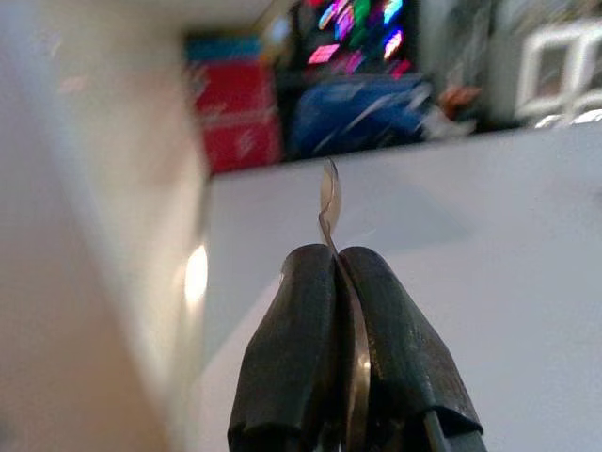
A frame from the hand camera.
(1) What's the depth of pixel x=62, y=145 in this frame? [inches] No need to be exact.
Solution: 7
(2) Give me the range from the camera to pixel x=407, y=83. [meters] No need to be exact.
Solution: 0.86
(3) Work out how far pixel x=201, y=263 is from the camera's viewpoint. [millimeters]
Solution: 447
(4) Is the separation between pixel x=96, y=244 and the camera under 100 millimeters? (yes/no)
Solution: no
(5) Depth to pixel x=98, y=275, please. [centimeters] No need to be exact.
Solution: 21
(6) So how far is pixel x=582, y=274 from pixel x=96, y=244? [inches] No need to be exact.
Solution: 15
